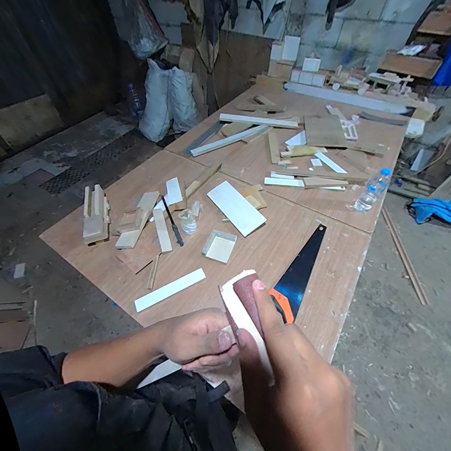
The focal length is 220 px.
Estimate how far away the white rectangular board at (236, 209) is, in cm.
98.7
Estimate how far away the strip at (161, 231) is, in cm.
92.1
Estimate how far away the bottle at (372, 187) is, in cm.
92.2
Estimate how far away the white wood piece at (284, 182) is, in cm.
110.1
